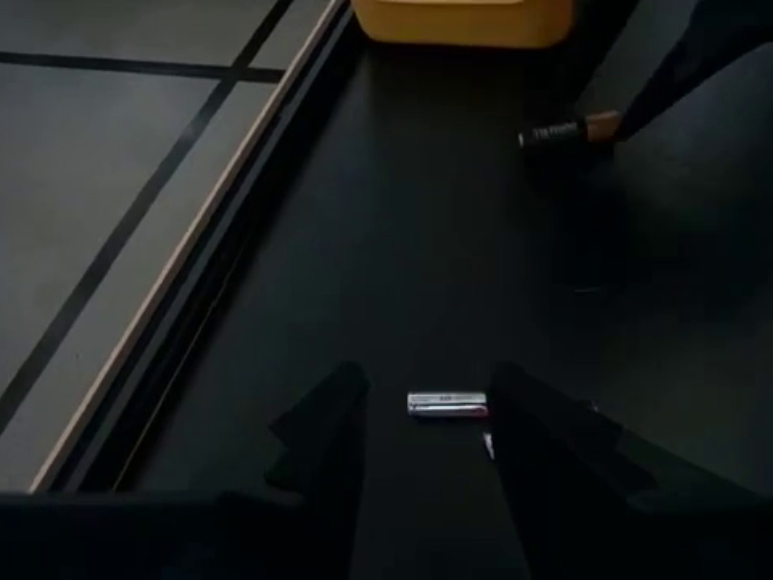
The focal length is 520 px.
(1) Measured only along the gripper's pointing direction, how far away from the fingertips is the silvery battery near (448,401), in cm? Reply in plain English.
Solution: The approach depth from the fingertips to the silvery battery near (448,401) is about 8.3 centimetres.
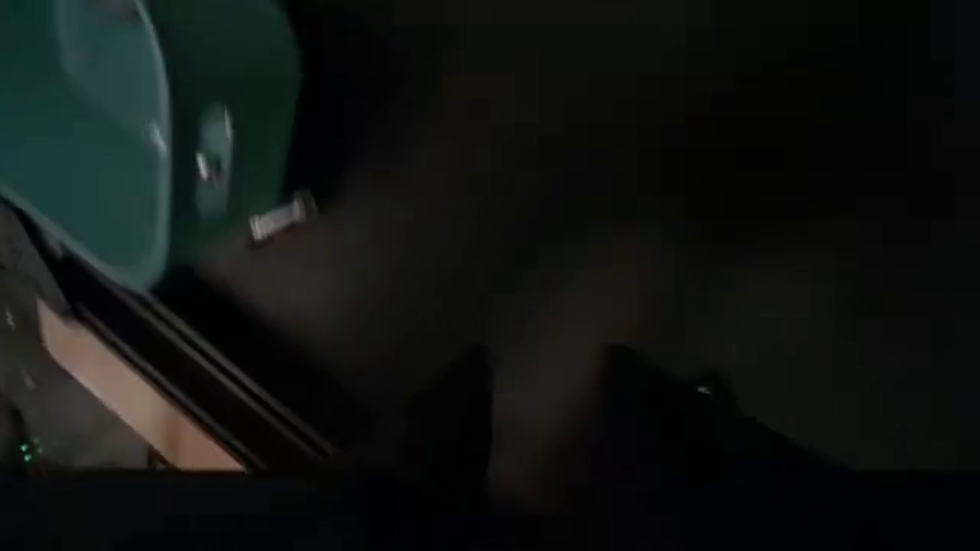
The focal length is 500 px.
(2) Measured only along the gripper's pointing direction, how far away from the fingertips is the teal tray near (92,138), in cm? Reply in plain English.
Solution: The approach depth from the fingertips to the teal tray near (92,138) is about 13.2 centimetres.
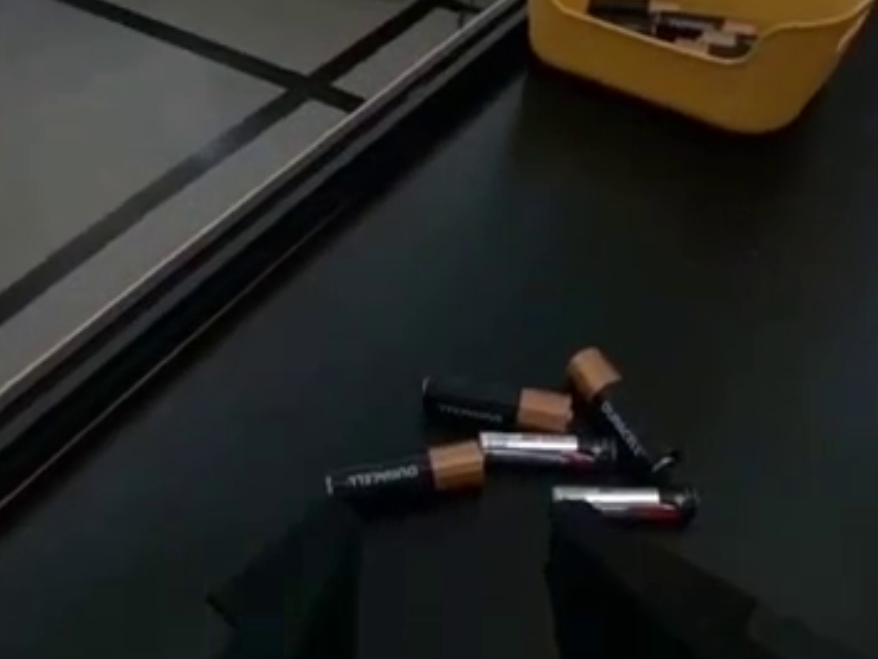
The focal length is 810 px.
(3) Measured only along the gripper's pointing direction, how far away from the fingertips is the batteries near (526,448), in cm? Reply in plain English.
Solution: The approach depth from the fingertips to the batteries near (526,448) is about 14.3 centimetres.
